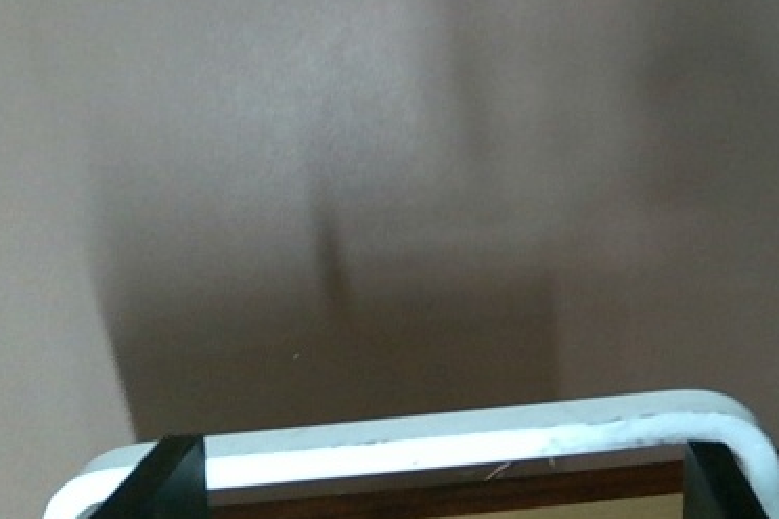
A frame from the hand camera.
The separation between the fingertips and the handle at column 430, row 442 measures 0.6 cm.
